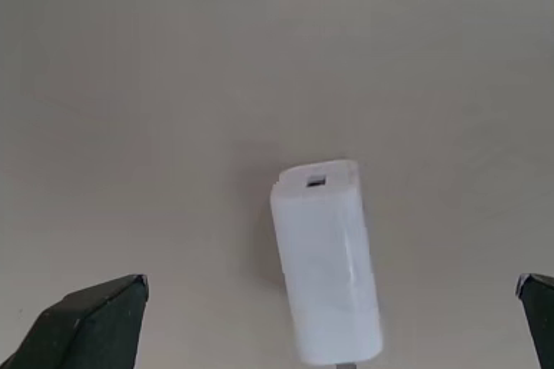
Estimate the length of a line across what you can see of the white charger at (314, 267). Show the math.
True size ≈ 2.2 cm
Edges: (282, 273), (369, 259)
Apparent size = √((369 − 282)² + (273 − 259)²) = 88 px
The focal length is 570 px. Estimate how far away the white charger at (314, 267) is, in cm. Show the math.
Distance = focal length × true size ÷ apparent size = 570 × 2.2 ÷ 88 = 14.2 cm
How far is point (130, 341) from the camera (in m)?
0.095
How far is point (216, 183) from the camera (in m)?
0.163
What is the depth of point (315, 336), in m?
0.148
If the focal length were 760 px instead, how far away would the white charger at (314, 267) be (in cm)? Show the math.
Distance = focal length × true size ÷ apparent size = 760 × 2.2 ÷ 88 = 19.0 cm
